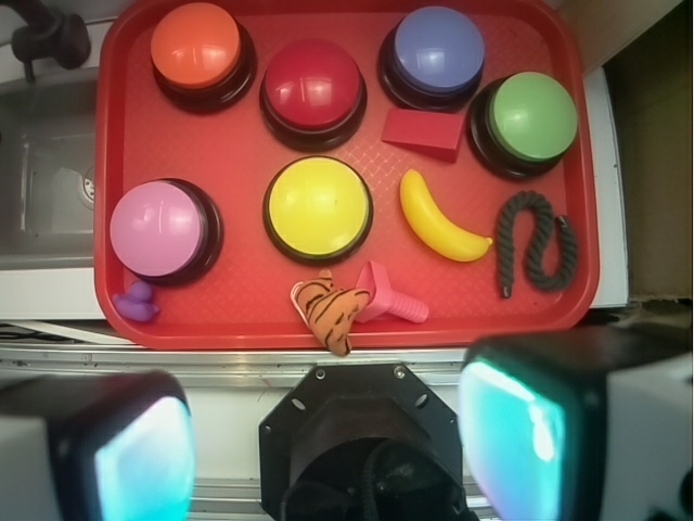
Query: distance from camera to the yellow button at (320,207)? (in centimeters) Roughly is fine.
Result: 26 cm
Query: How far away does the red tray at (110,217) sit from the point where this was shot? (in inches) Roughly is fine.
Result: 11 in
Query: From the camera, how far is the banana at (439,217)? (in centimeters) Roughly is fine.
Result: 27 cm
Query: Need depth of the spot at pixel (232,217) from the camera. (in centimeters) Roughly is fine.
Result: 29 cm
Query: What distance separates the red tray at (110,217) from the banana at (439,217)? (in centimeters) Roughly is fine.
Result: 26 cm
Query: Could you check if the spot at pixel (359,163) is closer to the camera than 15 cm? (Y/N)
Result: N
